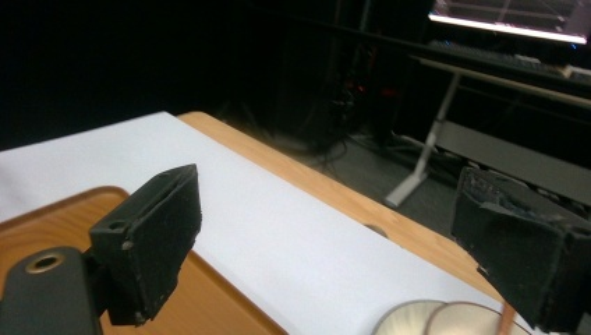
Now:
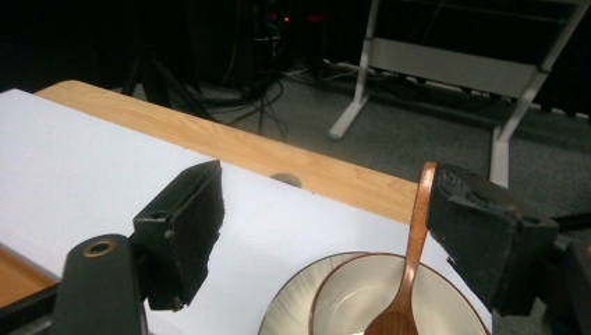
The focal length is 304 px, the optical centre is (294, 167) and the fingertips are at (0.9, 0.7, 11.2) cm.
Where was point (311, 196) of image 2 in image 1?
[400, 250]
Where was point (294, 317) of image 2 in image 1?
out of view
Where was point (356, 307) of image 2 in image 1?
out of view
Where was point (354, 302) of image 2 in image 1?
out of view
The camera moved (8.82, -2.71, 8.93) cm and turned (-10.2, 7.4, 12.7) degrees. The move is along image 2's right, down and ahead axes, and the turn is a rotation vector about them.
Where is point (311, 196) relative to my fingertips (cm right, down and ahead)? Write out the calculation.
Same point in image 1: (400, 250)
Lens distortion: small
Corrected for the turn = (400, 250) rotated by (10.2, -7.4, -12.7) degrees = (365, 173)
Disparity in x = 365 - 311 = 54 px
Pixels from centre = 365 - 294 = 71 px
Depth = (focal length · move right - pixels from centre · move ahead) / disparity = (304 · 8.82 - 71 · 8.93) / 54 = (2681.28 - 634.03) / 54 = 2047.25 / 54 = 37.9 cm
Right of the camera = (x - centre x) · depth / focal length = (311 - 294) · 37.9 / 304 = 2.1 cm
Down from the camera = (y - centre y) · depth / focal length = (196 - 167) · 37.9 / 304 = 3.6 cm
Offset = (right, down, depth) - fingertips = (2.1, 3.6, 37.9) - (0.9, 0.7, 11.2) = (1.2, 2.9, 26.7) cm
Between the fingers? no
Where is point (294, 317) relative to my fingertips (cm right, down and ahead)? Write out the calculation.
Same point in image 1: out of view, so can't triangulate
Depth by eye ≈ 24.6 cm
Right of the camera = (x - centre x) · depth / focal length = (294 - 294) · 24.6 / 304 = 0.0 cm
Down from the camera = (y - centre y) · depth / focal length = (317 - 167) · 24.6 / 304 = 12.1 cm
Offset = (right, down, depth) - fingertips = (0.0, 12.1, 24.6) - (0.9, 0.7, 11.2) = (-0.9, 11.4, 13.4) cm
Between the fingers? no
